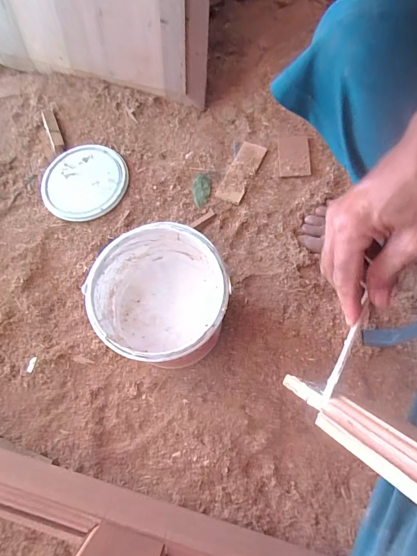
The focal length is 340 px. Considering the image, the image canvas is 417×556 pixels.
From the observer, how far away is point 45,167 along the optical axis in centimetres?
71.2

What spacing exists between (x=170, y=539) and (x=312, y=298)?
40.9 cm

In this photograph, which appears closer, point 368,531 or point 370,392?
point 368,531

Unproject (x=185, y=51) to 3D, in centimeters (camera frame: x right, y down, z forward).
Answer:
(-4.2, -42.5, 64.6)

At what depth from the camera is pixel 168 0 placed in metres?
0.587

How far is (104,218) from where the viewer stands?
0.665m

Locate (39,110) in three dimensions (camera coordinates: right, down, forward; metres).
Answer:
(-0.357, -0.354, 0.727)

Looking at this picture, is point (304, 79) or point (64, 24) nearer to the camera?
point (304, 79)

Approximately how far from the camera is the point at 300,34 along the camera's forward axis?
2.340 ft

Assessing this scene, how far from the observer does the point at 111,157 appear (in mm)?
698

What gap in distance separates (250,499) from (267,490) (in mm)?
29

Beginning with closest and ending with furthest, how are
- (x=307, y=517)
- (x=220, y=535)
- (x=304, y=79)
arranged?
1. (x=304, y=79)
2. (x=220, y=535)
3. (x=307, y=517)

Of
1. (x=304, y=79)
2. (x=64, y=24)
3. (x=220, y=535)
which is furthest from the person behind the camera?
(x=64, y=24)

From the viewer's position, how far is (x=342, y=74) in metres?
0.293

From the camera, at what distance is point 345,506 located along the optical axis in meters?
0.520

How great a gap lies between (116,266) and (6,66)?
607 mm

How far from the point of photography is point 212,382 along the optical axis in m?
0.572

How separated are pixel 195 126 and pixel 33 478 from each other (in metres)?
0.671

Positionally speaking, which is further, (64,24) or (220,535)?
(64,24)

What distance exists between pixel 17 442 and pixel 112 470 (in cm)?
16.1

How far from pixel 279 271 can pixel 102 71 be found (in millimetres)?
541

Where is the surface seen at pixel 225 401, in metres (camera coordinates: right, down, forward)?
(0.028, 0.201, 0.558)

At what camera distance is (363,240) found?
265 mm
